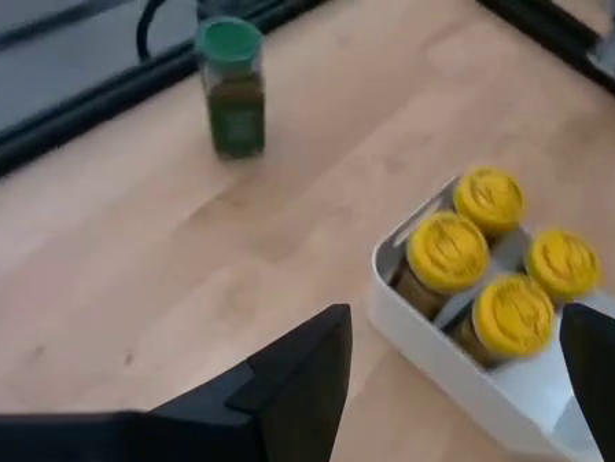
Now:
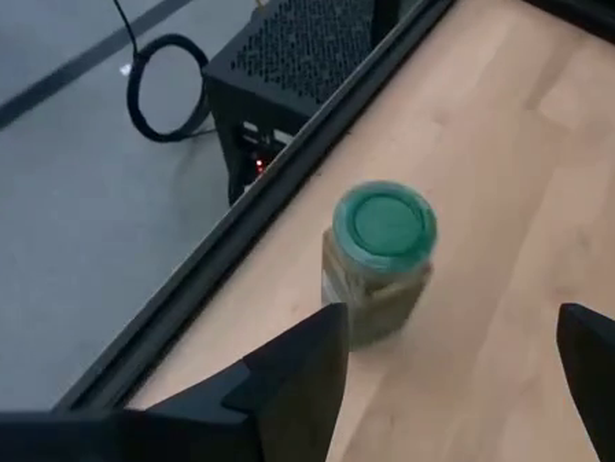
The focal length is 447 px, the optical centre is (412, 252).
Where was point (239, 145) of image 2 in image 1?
hidden
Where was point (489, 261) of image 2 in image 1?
[343, 135]
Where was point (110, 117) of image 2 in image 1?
[123, 52]
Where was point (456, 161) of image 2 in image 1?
[344, 70]
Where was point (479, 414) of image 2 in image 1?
[298, 217]
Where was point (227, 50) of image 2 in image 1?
out of view
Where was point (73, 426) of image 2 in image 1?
on the gripper
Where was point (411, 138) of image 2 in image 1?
[314, 48]
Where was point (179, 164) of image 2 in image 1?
hidden
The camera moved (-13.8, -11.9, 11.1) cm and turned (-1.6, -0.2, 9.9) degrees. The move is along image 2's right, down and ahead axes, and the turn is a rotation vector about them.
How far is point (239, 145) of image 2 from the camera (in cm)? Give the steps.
Same point in image 1: hidden, so can't triangulate
Estimated depth ≈ 81.8 cm
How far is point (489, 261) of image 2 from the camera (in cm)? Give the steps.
Same point in image 1: (343, 135)
Lens distortion: small
Without the rotation = (343, 135) rotated by (1.6, 0.2, -9.9) degrees = (324, 135)
Shift in x = 324 - 489 = -165 px
Pixels from centre = 324 - 412 = -88 px
Depth = (focal length * move right - pixels from centre * move ahead) / shift = (447 * (-13.8) - (-88) * 11.1) / (-165) = (-6168.6 - (-976.8)) / (-165) = -5191.8 / (-165) = 31.5 cm
